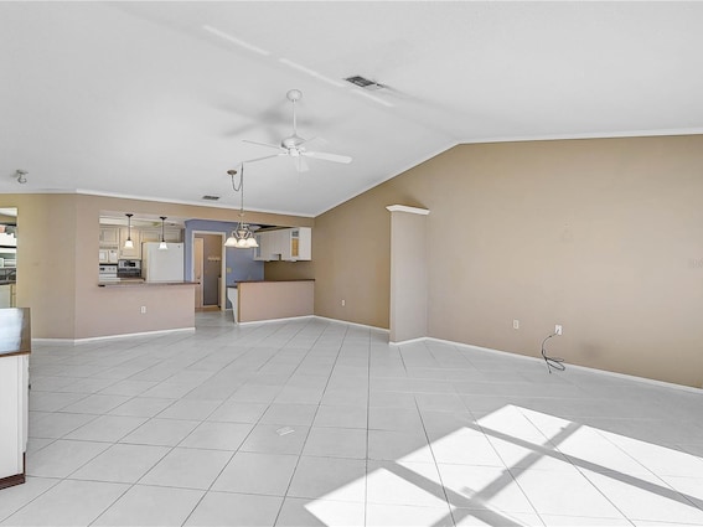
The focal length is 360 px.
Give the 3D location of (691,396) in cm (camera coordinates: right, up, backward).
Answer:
(335, -131, -372)

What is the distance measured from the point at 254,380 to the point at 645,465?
3.28 meters

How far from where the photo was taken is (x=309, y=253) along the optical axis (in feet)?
26.6

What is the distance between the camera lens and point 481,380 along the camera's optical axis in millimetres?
4080

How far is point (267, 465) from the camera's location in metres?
2.25

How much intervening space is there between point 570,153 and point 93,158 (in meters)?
5.97

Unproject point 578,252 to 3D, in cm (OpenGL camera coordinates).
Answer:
(277, 14, -455)

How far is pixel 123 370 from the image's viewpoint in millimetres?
4085

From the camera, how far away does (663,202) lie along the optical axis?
4.02 metres

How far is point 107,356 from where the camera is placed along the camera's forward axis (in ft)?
15.2

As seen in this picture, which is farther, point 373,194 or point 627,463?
point 373,194

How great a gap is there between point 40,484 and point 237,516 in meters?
1.20

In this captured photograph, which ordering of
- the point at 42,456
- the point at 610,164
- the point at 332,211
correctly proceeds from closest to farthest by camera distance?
the point at 42,456, the point at 610,164, the point at 332,211

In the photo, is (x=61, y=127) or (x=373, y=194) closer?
(x=61, y=127)

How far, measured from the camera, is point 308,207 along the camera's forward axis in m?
7.53

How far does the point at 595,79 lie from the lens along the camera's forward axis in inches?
122

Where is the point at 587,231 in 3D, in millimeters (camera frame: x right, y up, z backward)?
(2835, 389, -4486)

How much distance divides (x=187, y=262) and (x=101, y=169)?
12.5ft

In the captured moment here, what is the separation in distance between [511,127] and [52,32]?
15.0 feet

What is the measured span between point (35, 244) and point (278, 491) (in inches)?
225

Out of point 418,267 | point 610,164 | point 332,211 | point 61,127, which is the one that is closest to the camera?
point 61,127

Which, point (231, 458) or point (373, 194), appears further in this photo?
point (373, 194)

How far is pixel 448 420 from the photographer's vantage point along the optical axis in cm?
299
